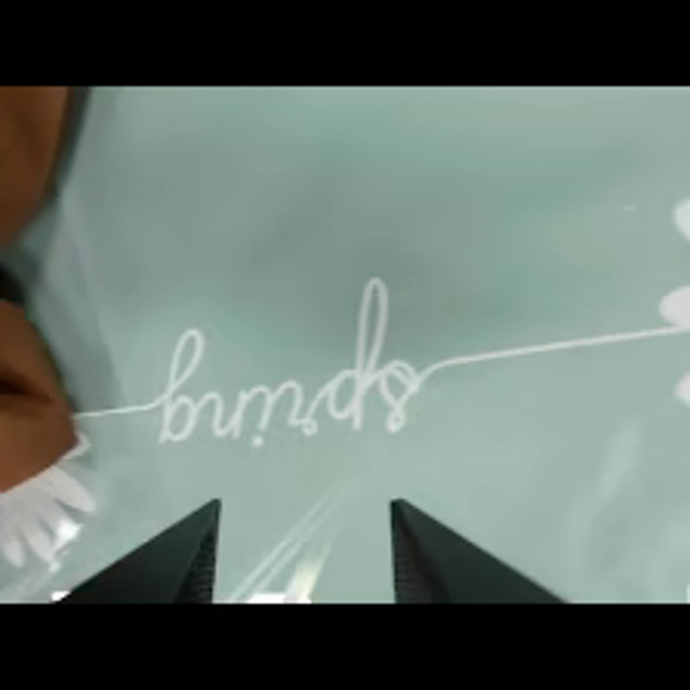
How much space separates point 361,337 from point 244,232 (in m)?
0.05

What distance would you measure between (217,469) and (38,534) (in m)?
0.11

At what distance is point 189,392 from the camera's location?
252mm

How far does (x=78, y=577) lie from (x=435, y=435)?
181mm

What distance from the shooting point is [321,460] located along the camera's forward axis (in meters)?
0.24

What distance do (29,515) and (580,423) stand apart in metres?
0.23

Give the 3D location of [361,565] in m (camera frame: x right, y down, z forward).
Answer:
(0.021, 0.062, 0.242)

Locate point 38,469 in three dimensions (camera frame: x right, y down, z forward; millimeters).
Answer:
(-106, 35, 288)

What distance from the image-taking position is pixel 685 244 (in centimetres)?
16.9

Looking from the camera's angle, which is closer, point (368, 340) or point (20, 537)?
point (368, 340)

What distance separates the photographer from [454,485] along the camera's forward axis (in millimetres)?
218

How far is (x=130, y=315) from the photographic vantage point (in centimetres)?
25.0

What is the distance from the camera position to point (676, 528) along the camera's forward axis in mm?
193

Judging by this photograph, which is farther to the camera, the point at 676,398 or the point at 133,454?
the point at 133,454

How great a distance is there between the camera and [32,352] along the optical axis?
10.69 inches

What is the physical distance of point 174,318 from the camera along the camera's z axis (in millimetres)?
243

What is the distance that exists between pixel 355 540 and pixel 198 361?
8.2cm

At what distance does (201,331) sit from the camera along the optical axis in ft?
0.79

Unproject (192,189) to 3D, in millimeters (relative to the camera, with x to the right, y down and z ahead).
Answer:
(-34, -62, 224)

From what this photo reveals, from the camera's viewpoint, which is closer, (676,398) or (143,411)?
(676,398)

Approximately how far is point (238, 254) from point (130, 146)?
0.05 metres
